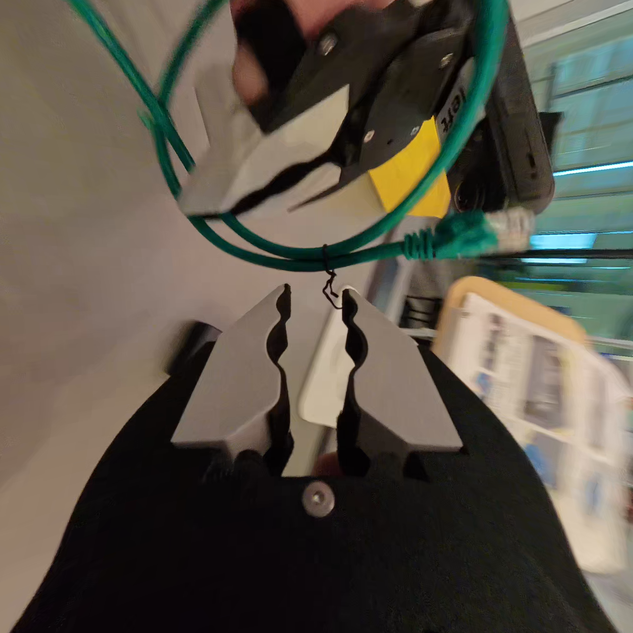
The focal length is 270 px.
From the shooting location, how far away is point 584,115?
158.08 inches

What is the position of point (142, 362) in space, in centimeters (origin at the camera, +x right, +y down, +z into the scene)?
(-14.2, 3.8, 21.8)

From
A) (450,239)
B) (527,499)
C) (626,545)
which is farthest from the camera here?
(626,545)

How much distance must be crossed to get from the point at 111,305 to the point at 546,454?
1.686ft

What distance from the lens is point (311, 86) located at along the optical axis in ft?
0.331

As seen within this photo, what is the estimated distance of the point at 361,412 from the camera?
0.070 meters

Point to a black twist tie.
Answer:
[324,256]

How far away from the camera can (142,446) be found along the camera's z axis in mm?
62

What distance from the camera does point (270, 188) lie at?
0.147m

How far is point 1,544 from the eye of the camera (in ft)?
0.551

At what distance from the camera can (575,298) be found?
4.744m

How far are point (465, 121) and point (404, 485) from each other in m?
0.120

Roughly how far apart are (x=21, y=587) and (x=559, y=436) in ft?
1.825

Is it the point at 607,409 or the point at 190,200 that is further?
the point at 607,409

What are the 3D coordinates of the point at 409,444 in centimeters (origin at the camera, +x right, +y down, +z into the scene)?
(2.2, 3.0, 6.3)

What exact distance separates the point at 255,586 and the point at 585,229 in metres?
7.167

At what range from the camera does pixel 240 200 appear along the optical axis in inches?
5.70

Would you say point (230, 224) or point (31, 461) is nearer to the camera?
point (230, 224)
